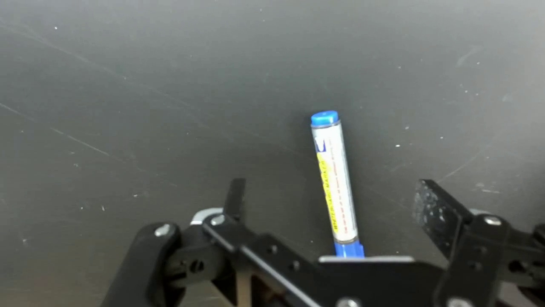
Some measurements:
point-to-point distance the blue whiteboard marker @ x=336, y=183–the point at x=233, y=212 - 101mm.
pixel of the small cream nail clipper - No small cream nail clipper visible.
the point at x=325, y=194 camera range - 216mm.
